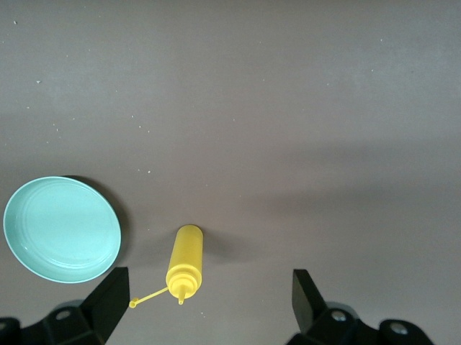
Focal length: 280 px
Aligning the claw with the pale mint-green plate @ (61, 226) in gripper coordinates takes 29.2 centimetres to the left and 7.4 centimetres down.
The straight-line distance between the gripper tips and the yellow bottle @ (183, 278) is 21.0 centimetres.
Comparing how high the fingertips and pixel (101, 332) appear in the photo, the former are higher.
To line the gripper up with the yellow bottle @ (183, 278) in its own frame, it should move 5.0 centimetres to the left and 9.5 centimetres down.
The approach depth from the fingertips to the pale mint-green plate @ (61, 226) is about 32.8 centimetres.
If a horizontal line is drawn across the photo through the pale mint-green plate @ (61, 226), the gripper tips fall below it.
